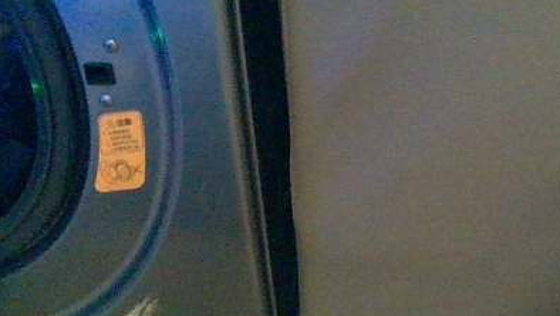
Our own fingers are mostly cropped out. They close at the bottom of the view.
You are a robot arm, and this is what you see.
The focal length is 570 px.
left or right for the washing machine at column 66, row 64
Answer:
left
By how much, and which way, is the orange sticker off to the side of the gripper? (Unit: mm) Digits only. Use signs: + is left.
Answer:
+164
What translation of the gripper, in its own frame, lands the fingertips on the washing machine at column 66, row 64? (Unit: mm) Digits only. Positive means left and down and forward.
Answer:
(+191, +52, +284)
